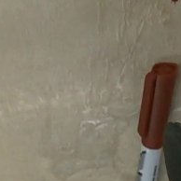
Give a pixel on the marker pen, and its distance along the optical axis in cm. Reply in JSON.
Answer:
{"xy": [147, 172], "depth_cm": 20.7}

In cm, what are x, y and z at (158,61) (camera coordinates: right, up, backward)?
(3.1, 1.4, -19.0)

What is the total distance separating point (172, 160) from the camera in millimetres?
117

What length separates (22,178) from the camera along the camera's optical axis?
24.4 cm

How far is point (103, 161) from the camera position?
8.74 inches

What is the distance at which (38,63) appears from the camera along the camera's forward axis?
0.209 metres

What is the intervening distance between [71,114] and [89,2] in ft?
0.201

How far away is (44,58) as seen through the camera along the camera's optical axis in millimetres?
207

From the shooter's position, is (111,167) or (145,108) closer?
(145,108)

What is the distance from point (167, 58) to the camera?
0.189 metres

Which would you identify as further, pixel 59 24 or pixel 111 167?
pixel 111 167

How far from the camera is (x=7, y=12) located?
0.202 m

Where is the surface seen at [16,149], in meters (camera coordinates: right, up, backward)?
(-0.044, -0.034, -0.236)

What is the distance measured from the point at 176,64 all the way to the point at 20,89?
84 millimetres

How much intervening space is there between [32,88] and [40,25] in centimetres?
3.6

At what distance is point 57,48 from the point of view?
20.3cm

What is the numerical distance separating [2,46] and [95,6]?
5.6 cm
